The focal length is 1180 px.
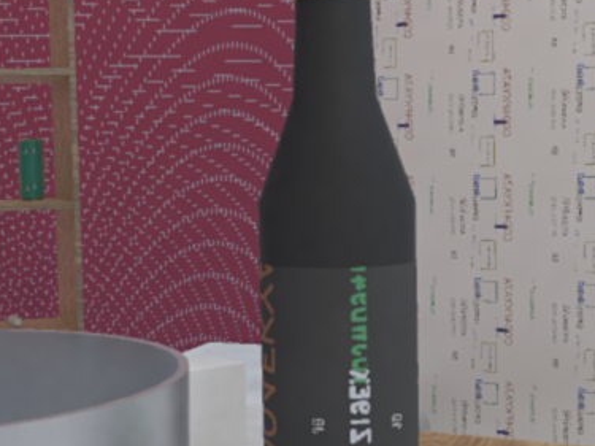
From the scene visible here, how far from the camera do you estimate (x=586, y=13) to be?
0.580 m

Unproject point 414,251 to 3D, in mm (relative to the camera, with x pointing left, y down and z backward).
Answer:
(-44, 11, -446)

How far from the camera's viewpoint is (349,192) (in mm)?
425

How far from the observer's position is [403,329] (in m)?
0.438

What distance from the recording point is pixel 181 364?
13.76 inches

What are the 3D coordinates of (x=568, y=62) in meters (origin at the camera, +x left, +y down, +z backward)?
(-0.131, -0.078, -0.586)

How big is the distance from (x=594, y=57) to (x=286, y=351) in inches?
9.50

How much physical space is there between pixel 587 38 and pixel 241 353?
0.435m

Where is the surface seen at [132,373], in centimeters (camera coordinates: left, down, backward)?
(5.6, 5.1, -39.6)

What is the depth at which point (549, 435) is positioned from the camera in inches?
23.69

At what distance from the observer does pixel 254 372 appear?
2.776ft

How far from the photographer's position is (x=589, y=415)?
592 millimetres

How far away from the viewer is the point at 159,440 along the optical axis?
313 mm

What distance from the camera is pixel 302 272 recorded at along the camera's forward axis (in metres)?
0.429
